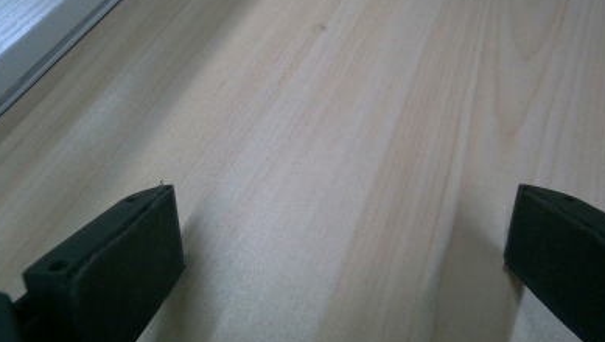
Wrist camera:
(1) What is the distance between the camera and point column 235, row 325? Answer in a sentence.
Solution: Seen from the camera, point column 235, row 325 lies at a depth of 9.2cm.
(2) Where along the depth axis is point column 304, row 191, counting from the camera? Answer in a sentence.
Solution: From the look of it, point column 304, row 191 is 11.1cm from the camera.
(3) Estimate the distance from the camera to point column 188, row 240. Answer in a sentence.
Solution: The z-distance from the camera to point column 188, row 240 is 9.6cm.
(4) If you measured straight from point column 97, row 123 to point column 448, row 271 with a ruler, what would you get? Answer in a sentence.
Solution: Measured in 3D, the distance from point column 97, row 123 to point column 448, row 271 is 13.1cm.
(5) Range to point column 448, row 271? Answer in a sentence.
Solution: In this image, the depth of point column 448, row 271 is roughly 9.9cm.
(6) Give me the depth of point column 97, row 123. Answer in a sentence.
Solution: The depth of point column 97, row 123 is 12.5cm.
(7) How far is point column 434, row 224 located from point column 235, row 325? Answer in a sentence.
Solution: Measured point to point, point column 434, row 224 and point column 235, row 325 are 6.7cm apart.
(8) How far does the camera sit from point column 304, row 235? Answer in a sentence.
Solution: The estimated depth of point column 304, row 235 from the camera is 10.4cm.
